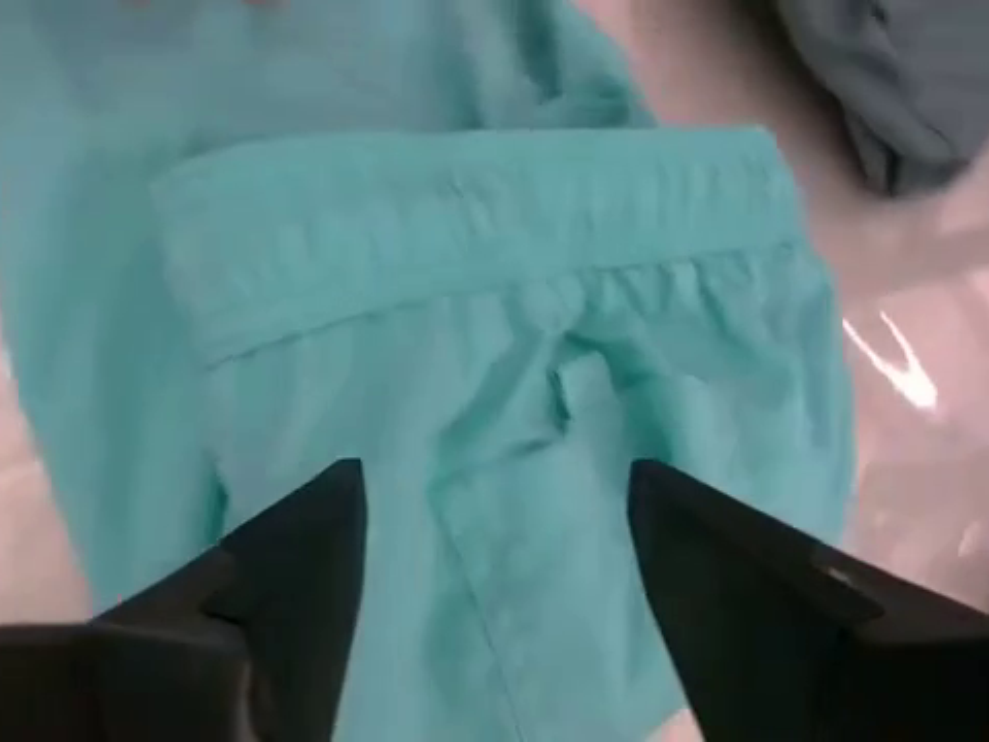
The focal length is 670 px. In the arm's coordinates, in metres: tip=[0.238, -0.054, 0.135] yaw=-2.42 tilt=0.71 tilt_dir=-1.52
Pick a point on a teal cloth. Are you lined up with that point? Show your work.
Teal cloth: pixel (497, 310)
Where the gripper would land if lowered straight down: (283, 498)
Offset right in the picture ≈ 0.043 m
Offset up in the picture ≈ 0.054 m
Picture right, in the arm's axes = (cos(yaw), sin(yaw)) = (cos(-2.42), sin(-2.42)) = (-0.751, -0.661)
Picture up, in the arm's axes = (-sin(yaw), cos(yaw)) = (0.661, -0.751)
Move = offset right × picture right + offset up × picture up = 0.043 × (-0.751, -0.661) + 0.054 × (0.661, -0.751) = (0.003, -0.069) m
Target = tip + move = (0.238, -0.054) + (0.003, -0.069) = (0.241, -0.123) m
Distance to move = √(0.003² + (-0.069)²) = 0.069 m
Lined up (within 0.02 m)? 0.069 ≥ 0.02, so no
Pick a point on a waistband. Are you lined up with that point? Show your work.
Waistband: pixel (328, 227)
Where the gripper would land if lowered straight down: (283, 498)
Offset right in the picture ≈ -0.009 m, after correcting for the viewing angle (in raw pixels, the point is right of the landing spot)
Offset up in the picture ≈ 0.070 m
Picture right, in the arm's axes = (cos(yaw), sin(yaw)) = (cos(-2.42), sin(-2.42)) = (-0.751, -0.661)
Picture up, in the arm's axes = (-sin(yaw), cos(yaw)) = (0.661, -0.751)
Move = offset right × picture right + offset up × picture up = -0.009 × (-0.751, -0.661) + 0.070 × (0.661, -0.751) = (0.053, -0.047) m
Target = tip + move = (0.238, -0.054) + (0.053, -0.047) = (0.291, -0.101) m
Distance to move = √(0.053² + (-0.047)²) = 0.071 m
Lined up (within 0.02 m)? 0.071 ≥ 0.02, so no
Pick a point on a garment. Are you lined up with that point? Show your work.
Garment: pixel (922, 62)
Where the gripper would land if lowered straight down: (283, 498)
Offset right in the picture ≈ 0.279 m
Offset up in the picture ≈ 0.206 m
Picture right, in the arm's axes = (cos(yaw), sin(yaw)) = (cos(-2.42), sin(-2.42)) = (-0.751, -0.661)
Picture up, in the arm's axes = (-sin(yaw), cos(yaw)) = (0.661, -0.751)
Move = offset right × picture right + offset up × picture up = 0.279 × (-0.751, -0.661) + 0.206 × (0.661, -0.751) = (-0.073, -0.339) m
Target = tip + move = (0.238, -0.054) + (-0.073, -0.339) = (0.165, -0.393) m
Distance to move = √((-0.073)² + (-0.339)²) = 0.347 m
Lined up (within 0.02 m)? 0.347 ≥ 0.02, so no
